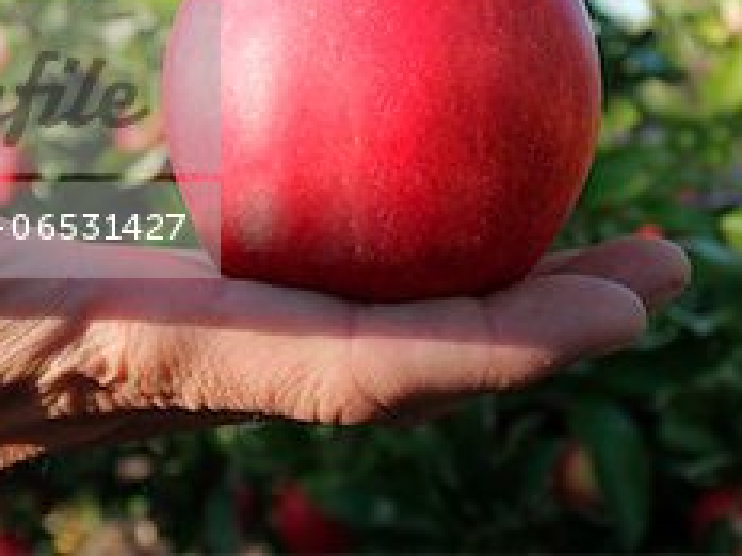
> Estimate depth: the red apple at x=382, y=100. I need it in cm.
Approx. 44.5cm.
